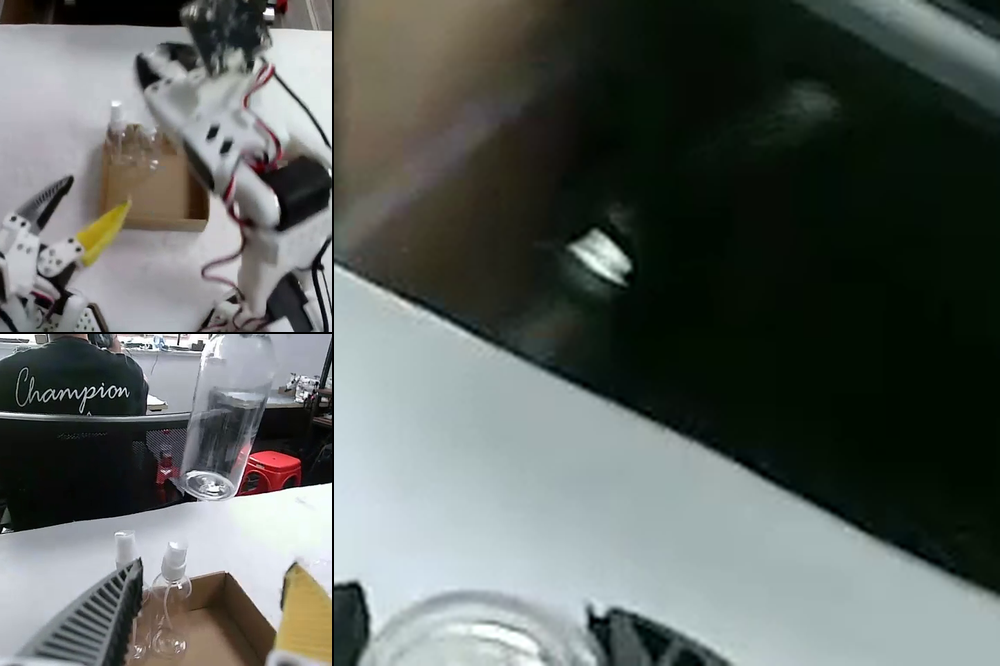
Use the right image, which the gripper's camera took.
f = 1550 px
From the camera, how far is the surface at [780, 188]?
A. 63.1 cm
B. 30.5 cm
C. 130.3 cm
A.

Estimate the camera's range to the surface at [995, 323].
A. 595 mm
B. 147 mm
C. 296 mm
A.

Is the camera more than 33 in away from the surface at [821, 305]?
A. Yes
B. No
B.

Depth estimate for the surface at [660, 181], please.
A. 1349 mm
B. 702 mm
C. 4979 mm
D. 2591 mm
B.

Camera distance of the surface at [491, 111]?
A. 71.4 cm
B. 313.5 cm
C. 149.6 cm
C.

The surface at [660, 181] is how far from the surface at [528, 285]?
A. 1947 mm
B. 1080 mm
B.

